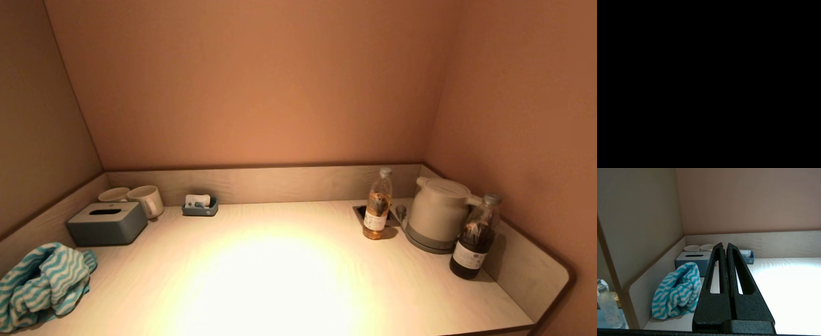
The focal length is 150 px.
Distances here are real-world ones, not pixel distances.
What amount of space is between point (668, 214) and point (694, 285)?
35.5 cm

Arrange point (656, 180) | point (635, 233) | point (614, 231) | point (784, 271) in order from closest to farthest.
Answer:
1. point (614, 231)
2. point (635, 233)
3. point (656, 180)
4. point (784, 271)

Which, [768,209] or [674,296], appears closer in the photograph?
[674,296]

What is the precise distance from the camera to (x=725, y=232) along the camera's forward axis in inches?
32.99

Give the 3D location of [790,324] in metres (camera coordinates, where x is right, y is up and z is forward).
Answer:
(0.232, -0.206, 0.421)

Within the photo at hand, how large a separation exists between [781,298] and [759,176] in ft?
1.813

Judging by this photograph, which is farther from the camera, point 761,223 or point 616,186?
point 761,223

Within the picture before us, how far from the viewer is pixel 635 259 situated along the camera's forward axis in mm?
447

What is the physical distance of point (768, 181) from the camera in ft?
2.353

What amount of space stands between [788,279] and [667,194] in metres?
0.629

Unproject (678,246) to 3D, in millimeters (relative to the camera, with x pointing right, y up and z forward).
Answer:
(-146, 28, 741)

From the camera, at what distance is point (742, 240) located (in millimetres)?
826

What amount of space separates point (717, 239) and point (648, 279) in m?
0.463

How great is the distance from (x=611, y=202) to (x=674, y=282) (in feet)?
0.898

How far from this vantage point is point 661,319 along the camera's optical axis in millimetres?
469

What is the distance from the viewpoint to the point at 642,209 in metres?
0.483

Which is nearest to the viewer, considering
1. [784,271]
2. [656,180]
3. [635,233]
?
[635,233]

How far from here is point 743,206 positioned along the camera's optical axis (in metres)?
0.774

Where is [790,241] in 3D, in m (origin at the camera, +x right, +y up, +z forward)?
(0.430, 0.056, 0.796)

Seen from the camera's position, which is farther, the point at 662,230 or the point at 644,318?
the point at 662,230

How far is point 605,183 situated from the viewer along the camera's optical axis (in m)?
0.344

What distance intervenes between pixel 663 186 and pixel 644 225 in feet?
0.716

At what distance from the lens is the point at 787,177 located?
70.1 centimetres
